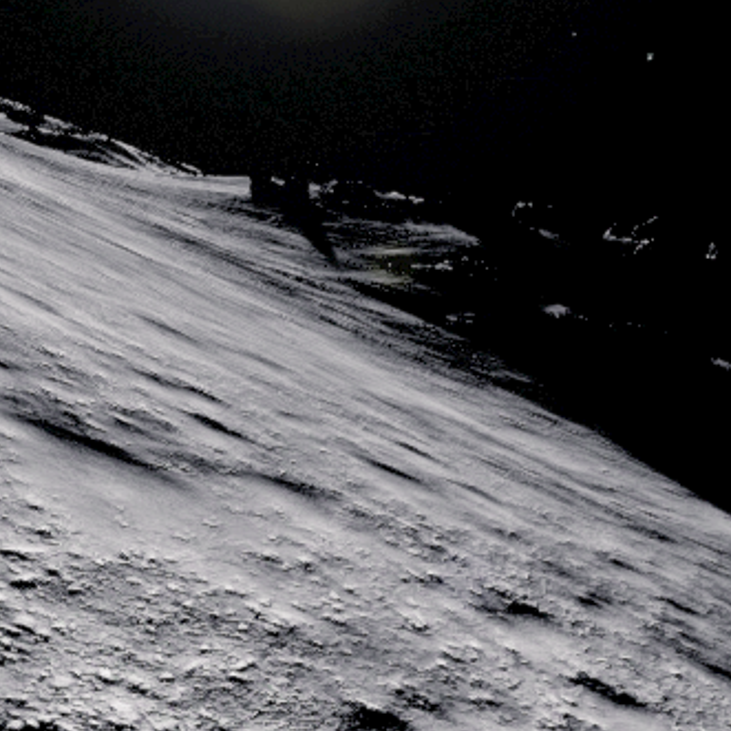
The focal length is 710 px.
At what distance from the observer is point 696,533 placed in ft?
47.8

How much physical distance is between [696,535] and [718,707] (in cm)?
1002

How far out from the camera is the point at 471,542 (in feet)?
22.7

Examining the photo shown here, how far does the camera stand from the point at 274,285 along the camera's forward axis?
24484 mm

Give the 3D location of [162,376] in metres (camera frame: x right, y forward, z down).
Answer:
(-2.10, 7.66, 0.15)

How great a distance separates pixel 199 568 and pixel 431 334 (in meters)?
23.1

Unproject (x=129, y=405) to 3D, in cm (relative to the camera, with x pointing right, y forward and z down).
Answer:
(-197, 618, 36)

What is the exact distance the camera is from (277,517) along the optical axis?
5.15 meters

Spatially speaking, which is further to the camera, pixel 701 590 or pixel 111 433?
pixel 701 590

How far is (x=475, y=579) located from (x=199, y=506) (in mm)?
2476

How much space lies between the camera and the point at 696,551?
42.2ft

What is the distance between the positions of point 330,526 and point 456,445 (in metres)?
7.40

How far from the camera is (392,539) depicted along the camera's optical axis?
19.3 feet

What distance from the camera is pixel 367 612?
4241 mm

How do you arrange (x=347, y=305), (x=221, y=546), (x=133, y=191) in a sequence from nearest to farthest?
(x=221, y=546) → (x=347, y=305) → (x=133, y=191)

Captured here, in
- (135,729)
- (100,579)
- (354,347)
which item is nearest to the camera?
(135,729)

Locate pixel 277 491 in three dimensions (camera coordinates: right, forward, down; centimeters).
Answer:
(-69, 576, 104)

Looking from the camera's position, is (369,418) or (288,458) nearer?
(288,458)

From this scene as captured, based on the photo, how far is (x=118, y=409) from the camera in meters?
5.93

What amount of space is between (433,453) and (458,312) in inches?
803

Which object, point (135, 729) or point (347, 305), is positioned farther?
point (347, 305)

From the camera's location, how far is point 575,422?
21732mm

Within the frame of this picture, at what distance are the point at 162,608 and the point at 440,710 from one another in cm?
147
